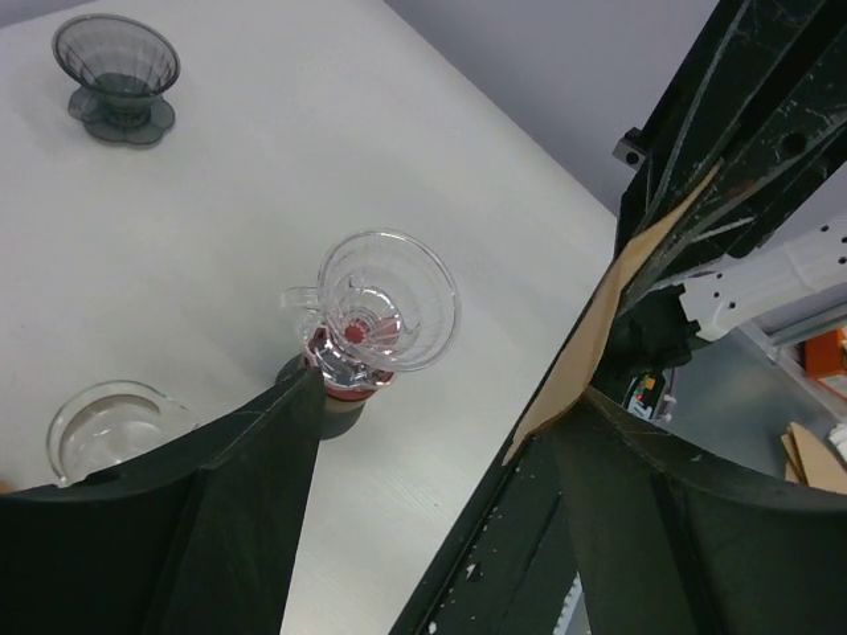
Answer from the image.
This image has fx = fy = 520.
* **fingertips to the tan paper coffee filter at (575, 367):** 4.0 centimeters
